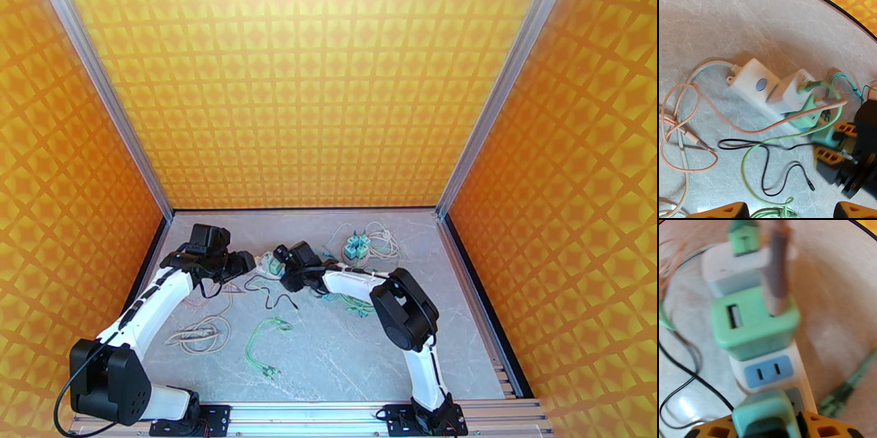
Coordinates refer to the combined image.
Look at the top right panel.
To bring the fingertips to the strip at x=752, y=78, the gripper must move 4.8 cm to the left, 4.5 cm up and 14.9 cm forward.
